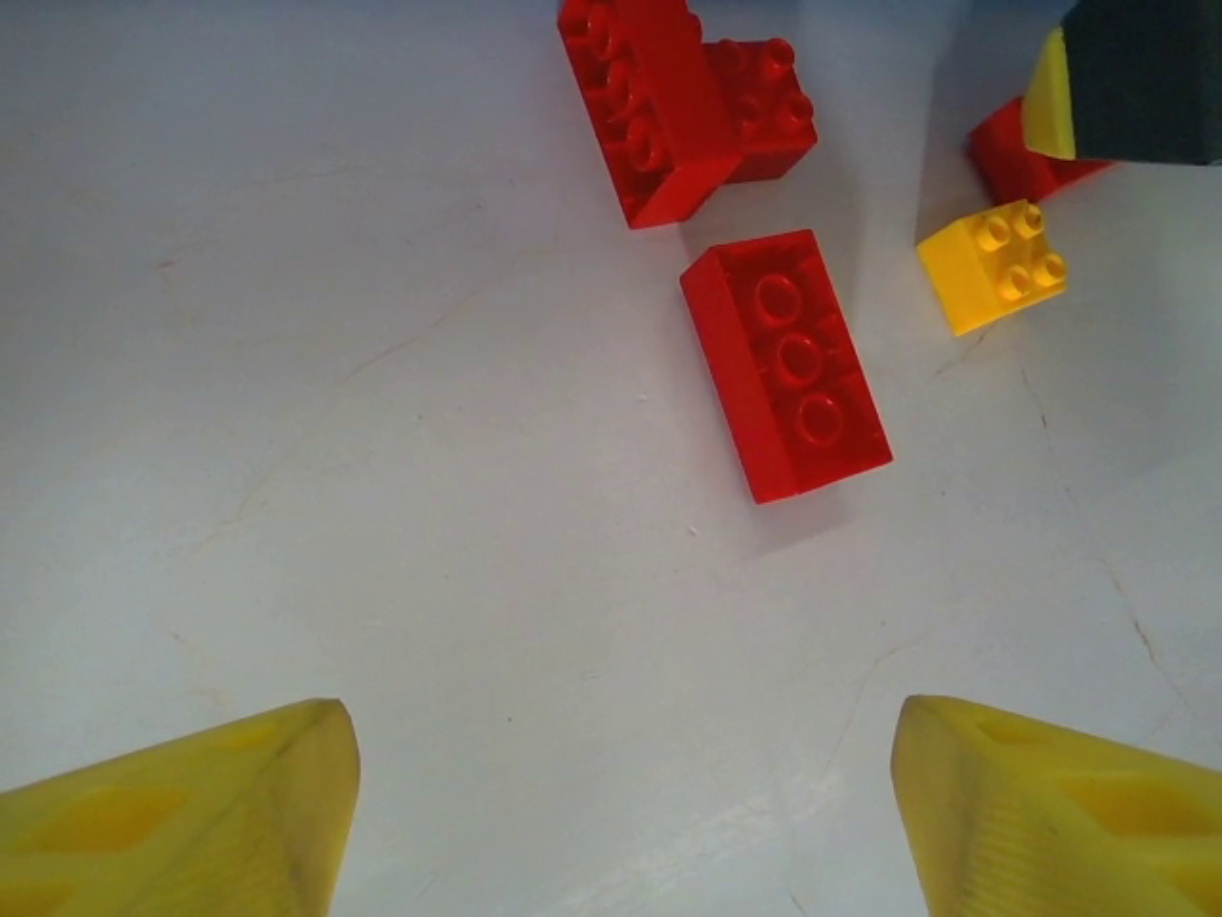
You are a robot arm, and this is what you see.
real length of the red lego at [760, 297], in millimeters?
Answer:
63
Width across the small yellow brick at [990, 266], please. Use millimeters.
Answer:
35
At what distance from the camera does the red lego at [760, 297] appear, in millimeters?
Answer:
186
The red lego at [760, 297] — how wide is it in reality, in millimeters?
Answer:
36
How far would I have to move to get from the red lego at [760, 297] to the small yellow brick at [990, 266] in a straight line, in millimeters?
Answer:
81
